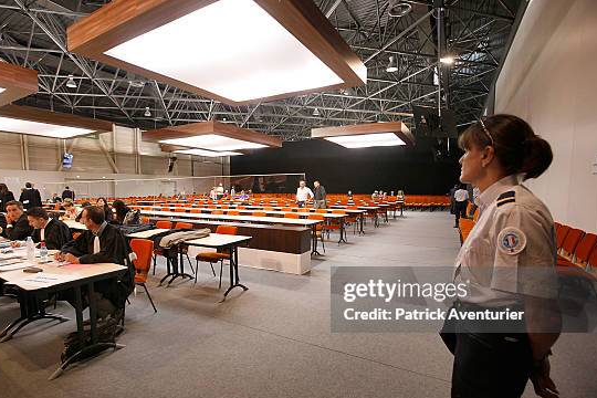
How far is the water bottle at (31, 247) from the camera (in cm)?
342.0
